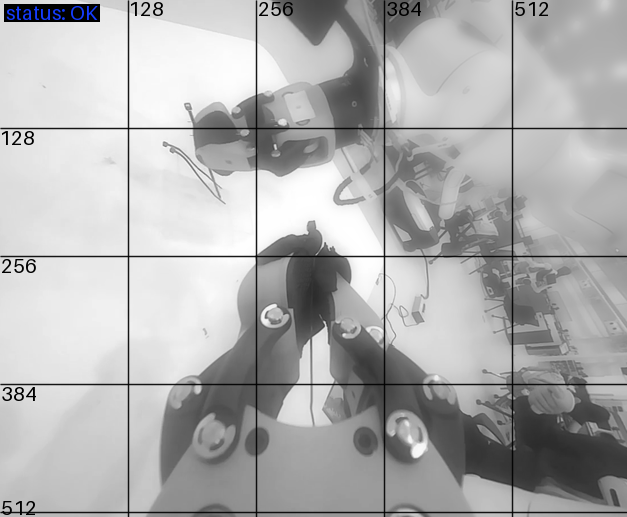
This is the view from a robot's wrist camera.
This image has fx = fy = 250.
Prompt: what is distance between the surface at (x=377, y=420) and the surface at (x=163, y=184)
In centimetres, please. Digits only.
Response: 34.4

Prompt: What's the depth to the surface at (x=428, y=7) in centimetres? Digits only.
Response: 433.8

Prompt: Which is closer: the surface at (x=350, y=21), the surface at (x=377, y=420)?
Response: surface at (x=377, y=420)

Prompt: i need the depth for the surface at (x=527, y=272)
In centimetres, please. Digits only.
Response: 388.0

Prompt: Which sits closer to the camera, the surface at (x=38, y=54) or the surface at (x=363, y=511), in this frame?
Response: surface at (x=363, y=511)

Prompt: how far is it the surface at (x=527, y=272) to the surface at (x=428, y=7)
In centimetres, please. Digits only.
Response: 473.8

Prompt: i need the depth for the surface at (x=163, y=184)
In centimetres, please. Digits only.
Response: 31.1

